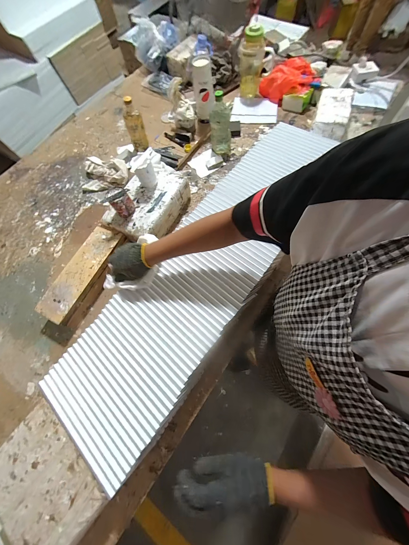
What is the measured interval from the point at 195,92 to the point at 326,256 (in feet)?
3.155

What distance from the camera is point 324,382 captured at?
10.87 inches

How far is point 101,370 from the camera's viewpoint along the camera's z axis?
507 mm

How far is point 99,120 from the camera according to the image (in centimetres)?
98.9

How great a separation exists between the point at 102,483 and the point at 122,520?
146 mm

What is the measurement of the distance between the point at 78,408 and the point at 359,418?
1.804 feet

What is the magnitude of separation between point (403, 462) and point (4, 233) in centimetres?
120.0

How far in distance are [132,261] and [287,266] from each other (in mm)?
472

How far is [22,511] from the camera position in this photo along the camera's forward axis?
1.331 feet

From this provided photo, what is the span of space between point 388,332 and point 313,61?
4.466 ft

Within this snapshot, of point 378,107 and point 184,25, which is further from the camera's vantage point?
point 184,25

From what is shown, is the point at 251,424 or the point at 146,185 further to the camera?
the point at 251,424

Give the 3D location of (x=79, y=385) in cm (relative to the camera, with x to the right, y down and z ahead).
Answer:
(-30.2, 27.4, 49.3)

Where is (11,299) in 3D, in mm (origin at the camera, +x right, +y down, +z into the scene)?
(-661, 93, 697)

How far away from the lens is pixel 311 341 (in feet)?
0.864

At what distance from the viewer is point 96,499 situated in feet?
1.311

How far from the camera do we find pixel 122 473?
408mm

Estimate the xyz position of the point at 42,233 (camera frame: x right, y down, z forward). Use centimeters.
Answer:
(-63.4, -15.3, 79.4)

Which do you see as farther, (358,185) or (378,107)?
(378,107)

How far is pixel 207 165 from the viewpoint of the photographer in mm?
828

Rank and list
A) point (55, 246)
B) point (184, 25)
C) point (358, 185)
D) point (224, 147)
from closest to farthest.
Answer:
point (358, 185), point (55, 246), point (224, 147), point (184, 25)

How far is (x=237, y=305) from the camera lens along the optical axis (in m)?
0.510

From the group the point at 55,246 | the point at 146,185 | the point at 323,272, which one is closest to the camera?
the point at 323,272
